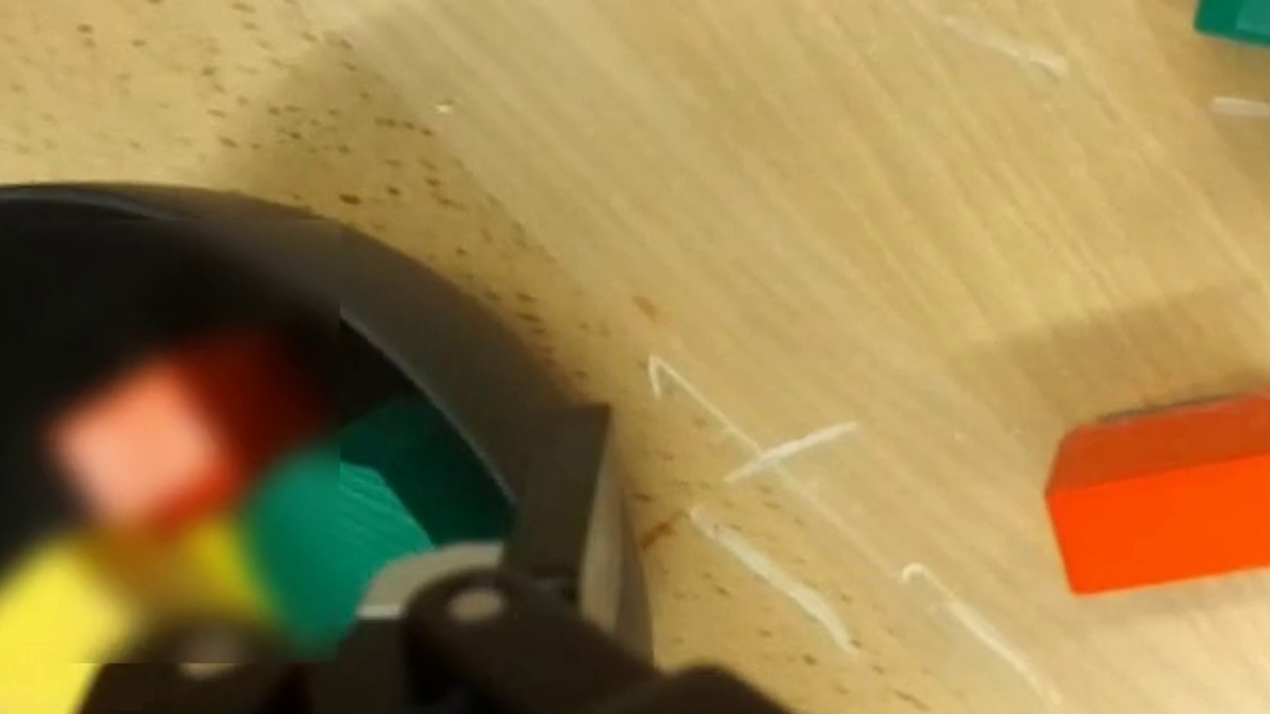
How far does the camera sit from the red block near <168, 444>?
Maybe 25.2 centimeters.
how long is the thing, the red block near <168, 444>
I make the red block near <168, 444> about 4.5 centimeters.
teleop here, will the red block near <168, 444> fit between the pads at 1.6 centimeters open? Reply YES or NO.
NO
